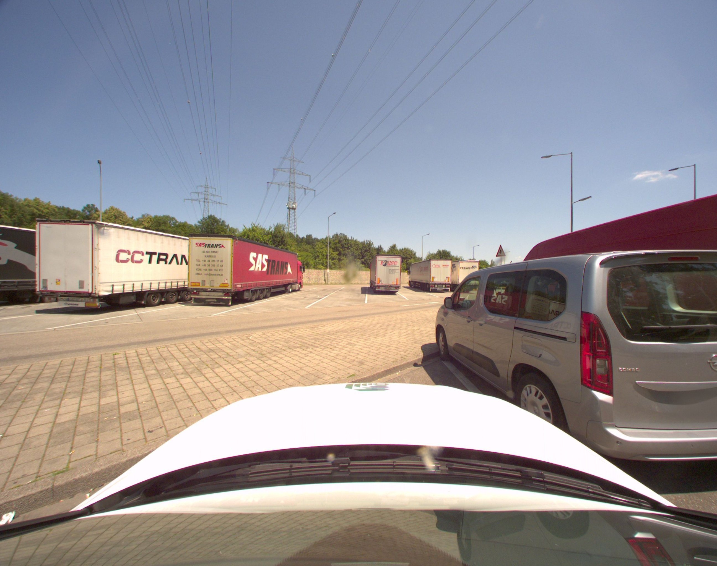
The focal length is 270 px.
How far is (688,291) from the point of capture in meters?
2.02

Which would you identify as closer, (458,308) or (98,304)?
(458,308)

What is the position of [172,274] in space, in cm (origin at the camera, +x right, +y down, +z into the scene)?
(-1132, -41, 1588)

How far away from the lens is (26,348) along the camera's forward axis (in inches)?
248

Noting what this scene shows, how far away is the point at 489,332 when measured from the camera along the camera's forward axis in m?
3.30

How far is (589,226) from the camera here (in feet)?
16.5

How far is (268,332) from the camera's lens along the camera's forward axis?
707 centimetres

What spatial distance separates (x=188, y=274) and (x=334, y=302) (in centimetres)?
883

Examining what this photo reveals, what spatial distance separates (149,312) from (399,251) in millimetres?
61974

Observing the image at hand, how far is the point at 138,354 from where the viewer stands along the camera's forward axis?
502cm

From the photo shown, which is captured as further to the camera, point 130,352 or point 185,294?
point 185,294

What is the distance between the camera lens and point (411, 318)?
9.83m

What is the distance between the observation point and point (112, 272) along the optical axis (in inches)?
479

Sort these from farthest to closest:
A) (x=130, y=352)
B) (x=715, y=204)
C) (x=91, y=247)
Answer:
1. (x=91, y=247)
2. (x=130, y=352)
3. (x=715, y=204)

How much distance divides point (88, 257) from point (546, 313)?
53.1 feet

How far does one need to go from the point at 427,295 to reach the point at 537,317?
25287mm

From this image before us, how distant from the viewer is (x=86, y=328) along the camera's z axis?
9061 millimetres

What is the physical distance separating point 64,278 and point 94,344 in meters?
8.31

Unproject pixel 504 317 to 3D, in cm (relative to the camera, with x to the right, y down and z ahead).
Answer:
(160, 40, 304)

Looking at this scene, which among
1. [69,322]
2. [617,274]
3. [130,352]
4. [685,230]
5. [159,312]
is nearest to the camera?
[617,274]

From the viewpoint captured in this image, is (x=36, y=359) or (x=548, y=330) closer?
(x=548, y=330)

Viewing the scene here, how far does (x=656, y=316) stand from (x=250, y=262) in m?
18.0

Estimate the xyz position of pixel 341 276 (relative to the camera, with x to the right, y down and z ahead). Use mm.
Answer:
(-4250, -860, 51345)
